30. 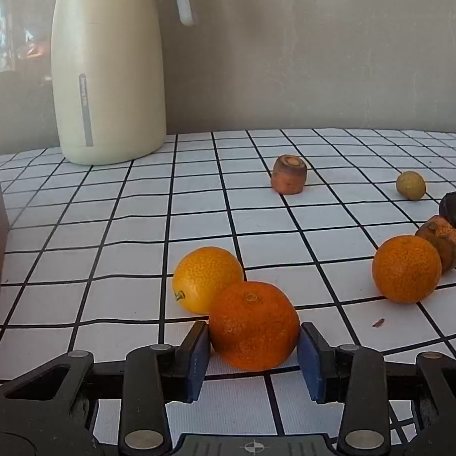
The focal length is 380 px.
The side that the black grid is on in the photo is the left.
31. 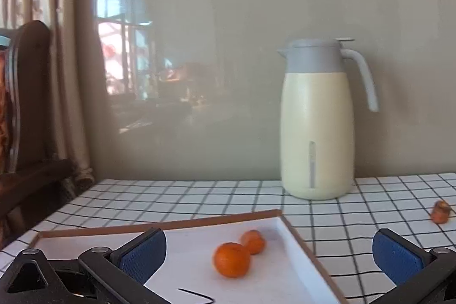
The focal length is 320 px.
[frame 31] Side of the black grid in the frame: right.
